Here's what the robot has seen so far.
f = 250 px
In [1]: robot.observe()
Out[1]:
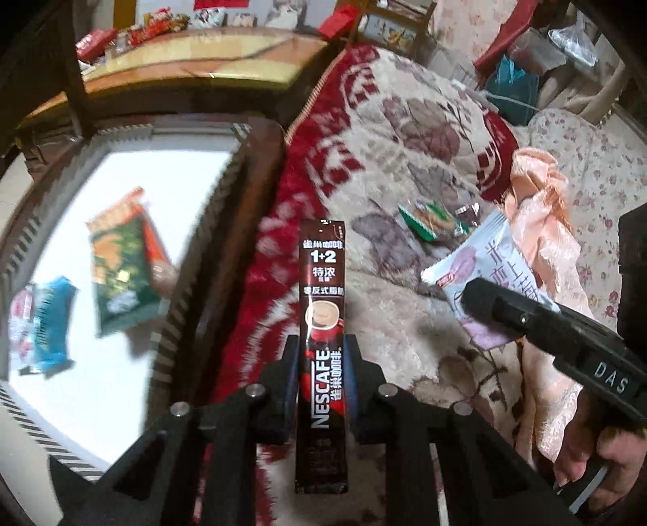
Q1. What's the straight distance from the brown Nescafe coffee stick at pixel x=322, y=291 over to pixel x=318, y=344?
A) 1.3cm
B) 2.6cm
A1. B

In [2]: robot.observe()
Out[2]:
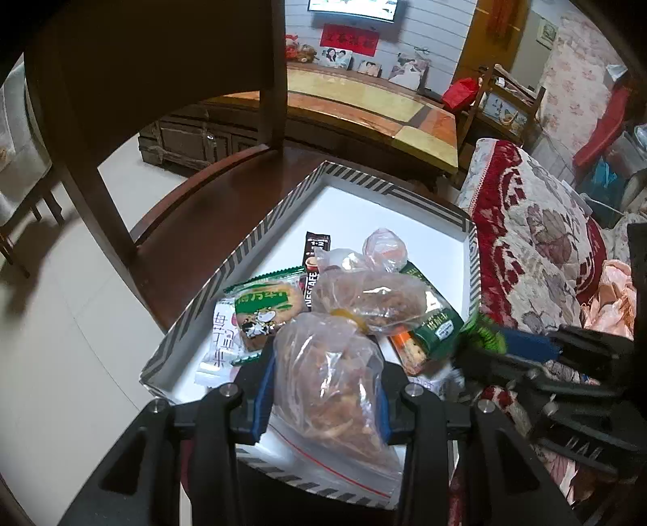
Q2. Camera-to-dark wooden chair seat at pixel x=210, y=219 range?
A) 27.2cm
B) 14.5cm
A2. A

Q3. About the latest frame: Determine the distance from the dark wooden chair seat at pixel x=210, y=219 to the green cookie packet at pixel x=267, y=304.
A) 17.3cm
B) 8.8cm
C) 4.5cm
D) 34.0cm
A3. A

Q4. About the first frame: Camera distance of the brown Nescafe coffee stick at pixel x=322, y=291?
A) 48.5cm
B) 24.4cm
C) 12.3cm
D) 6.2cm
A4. C

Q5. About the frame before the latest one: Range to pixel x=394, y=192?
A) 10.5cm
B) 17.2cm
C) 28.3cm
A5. C

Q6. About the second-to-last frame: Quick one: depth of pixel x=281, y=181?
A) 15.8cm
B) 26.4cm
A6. B

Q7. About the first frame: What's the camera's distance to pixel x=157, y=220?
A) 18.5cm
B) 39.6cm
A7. A

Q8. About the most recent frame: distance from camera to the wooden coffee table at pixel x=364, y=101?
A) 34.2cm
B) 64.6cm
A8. B

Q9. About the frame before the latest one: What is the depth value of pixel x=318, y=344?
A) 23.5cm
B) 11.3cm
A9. B

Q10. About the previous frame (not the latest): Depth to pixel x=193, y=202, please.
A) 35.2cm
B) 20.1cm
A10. B

